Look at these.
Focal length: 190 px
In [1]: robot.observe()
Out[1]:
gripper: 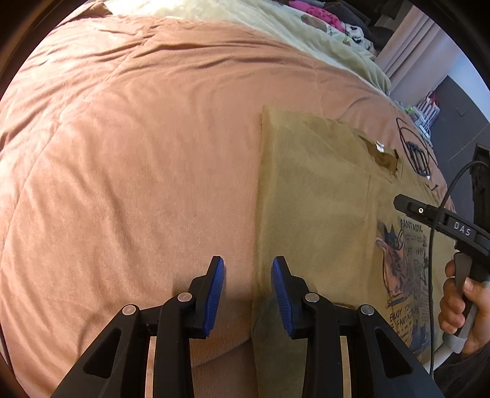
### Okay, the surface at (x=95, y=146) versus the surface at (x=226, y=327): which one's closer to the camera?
The surface at (x=226, y=327)

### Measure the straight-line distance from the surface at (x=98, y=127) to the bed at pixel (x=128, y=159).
Roughly 7.4 cm

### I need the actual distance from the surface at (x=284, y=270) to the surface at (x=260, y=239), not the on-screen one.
Roughly 5.1 cm

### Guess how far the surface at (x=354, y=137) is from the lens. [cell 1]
Roughly 26.7 cm

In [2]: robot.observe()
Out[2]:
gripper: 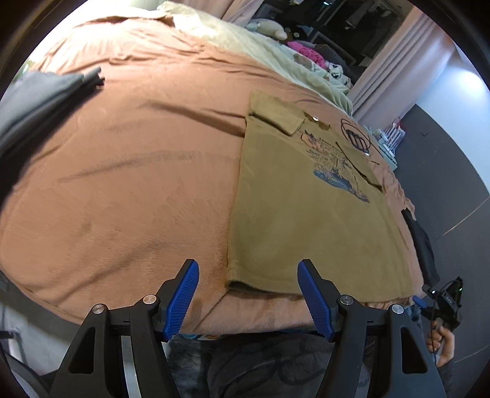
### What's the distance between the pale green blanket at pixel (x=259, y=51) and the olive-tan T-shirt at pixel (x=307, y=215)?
Roughly 104.1 cm

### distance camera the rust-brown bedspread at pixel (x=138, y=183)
Roughly 18.4 cm

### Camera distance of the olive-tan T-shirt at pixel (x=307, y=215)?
Roughly 27.2 cm

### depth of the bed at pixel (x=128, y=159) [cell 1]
Roughly 14.6 cm

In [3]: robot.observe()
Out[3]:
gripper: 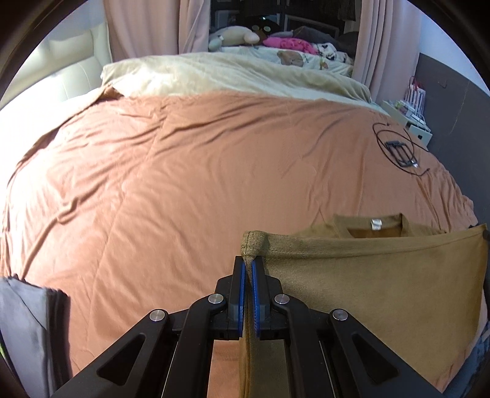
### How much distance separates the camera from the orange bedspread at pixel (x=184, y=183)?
Roughly 36.7 cm

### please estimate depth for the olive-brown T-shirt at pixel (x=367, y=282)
Roughly 16.6 cm

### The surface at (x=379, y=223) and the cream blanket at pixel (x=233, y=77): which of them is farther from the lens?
The cream blanket at pixel (x=233, y=77)

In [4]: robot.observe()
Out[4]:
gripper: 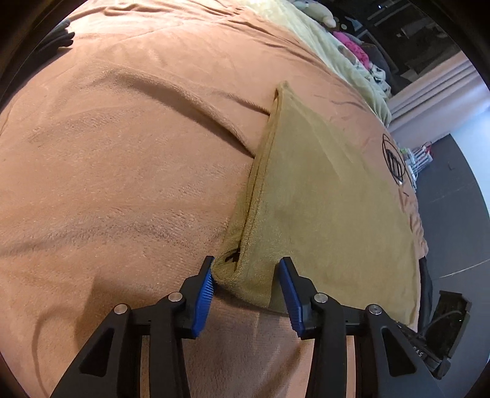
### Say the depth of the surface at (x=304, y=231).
Roughly 15.7 cm

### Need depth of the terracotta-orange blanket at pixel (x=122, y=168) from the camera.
Roughly 10.0 cm

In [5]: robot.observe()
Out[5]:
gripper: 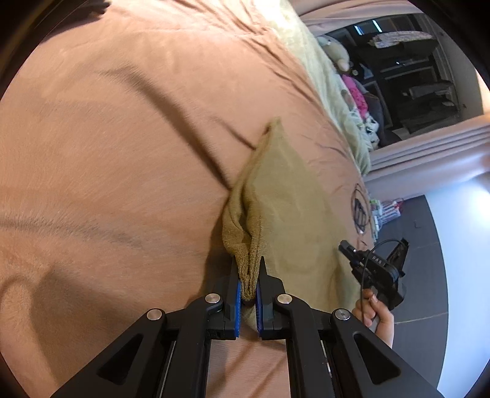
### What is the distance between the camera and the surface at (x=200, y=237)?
Roughly 15.2 cm

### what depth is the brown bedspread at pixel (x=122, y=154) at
Roughly 11.3 cm

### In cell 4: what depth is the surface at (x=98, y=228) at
Roughly 8.2 cm

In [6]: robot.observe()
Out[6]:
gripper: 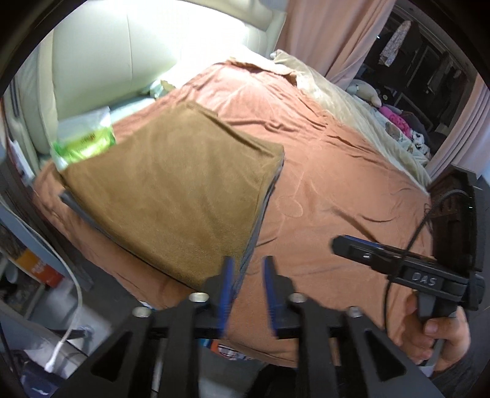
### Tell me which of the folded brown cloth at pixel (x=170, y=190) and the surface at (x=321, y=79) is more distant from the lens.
The surface at (x=321, y=79)

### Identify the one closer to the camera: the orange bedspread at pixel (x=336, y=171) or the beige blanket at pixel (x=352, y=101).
The orange bedspread

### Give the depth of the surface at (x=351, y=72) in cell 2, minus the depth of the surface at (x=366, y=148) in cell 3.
88.4 cm

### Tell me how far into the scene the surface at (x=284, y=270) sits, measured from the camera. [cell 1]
Roughly 9.7 cm

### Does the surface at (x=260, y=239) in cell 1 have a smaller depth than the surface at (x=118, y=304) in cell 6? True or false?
True

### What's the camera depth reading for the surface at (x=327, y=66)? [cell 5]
Roughly 75.0 cm

